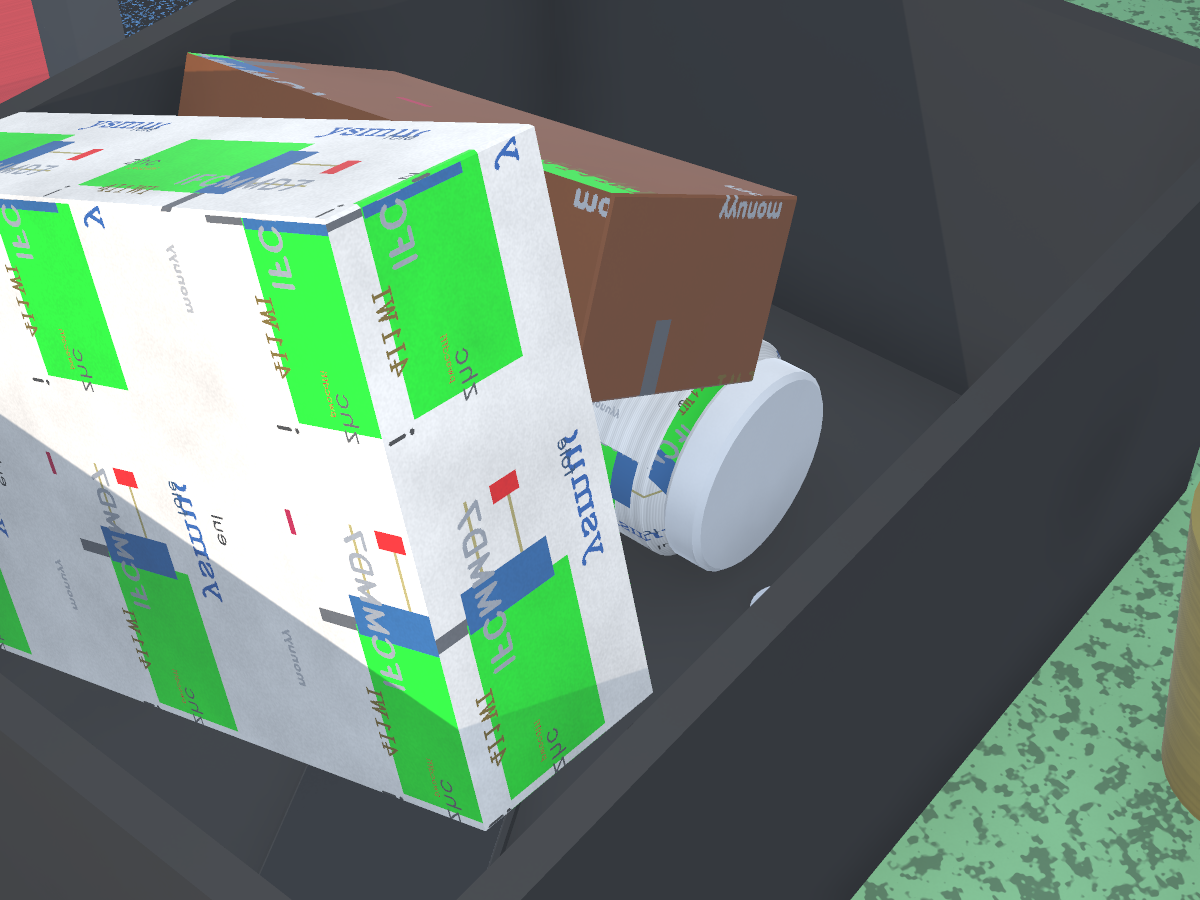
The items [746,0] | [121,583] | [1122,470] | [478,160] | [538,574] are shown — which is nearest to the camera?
[478,160]

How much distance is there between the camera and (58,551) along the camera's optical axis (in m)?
0.504

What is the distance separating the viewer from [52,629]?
52.9 cm

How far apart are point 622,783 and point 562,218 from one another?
0.176 meters

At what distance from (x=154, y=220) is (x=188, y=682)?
142 millimetres

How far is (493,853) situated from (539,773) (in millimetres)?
113

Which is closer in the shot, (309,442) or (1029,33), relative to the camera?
(309,442)

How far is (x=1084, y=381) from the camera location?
1.622ft

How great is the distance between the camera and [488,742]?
1.379 feet

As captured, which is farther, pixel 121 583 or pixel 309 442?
pixel 121 583

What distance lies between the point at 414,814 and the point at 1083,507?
22.3 centimetres

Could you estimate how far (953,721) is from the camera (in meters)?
0.544

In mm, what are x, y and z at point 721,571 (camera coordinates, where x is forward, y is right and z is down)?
(632, 42, 42)

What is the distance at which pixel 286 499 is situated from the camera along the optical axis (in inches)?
16.42

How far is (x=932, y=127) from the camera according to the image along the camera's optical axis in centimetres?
63.8

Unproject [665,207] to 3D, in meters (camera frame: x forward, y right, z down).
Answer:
(0.493, 0.018, -0.066)

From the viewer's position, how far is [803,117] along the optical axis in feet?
2.210

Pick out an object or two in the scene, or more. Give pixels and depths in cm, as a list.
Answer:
- box (310, 445): 40.1 cm
